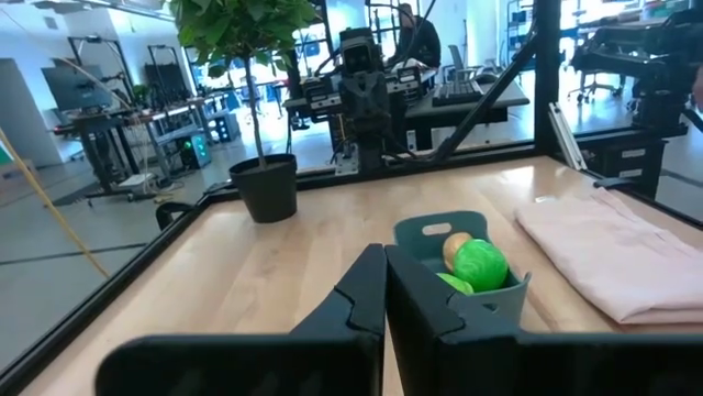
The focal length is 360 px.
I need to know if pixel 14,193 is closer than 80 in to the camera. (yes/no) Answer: No.
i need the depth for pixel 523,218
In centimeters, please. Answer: ~47.3 cm.
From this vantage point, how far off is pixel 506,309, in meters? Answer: ~0.289 m.
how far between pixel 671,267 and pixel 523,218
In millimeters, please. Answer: ~164 mm.
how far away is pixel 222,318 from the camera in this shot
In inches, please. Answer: ~15.6 in.
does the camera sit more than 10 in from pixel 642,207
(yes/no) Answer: Yes.
